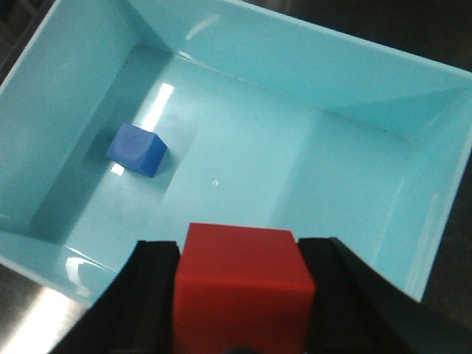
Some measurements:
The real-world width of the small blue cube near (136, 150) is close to 0.05 m.
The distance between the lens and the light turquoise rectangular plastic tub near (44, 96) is 0.31 m.
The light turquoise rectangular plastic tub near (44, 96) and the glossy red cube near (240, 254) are 0.28 m apart.
